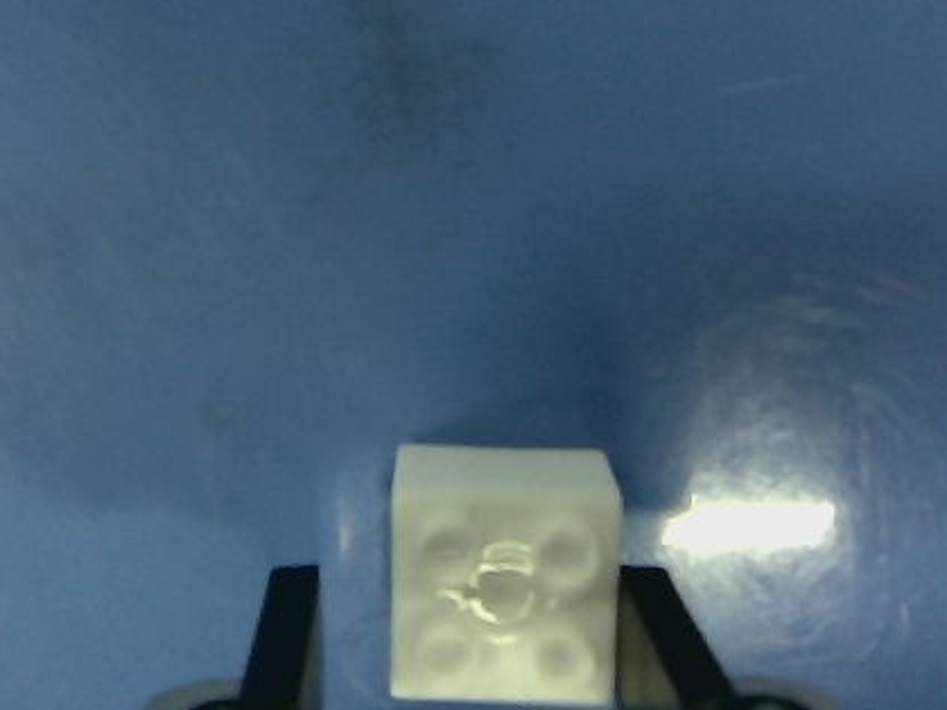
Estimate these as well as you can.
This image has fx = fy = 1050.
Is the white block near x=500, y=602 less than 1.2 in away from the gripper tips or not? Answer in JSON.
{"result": true}
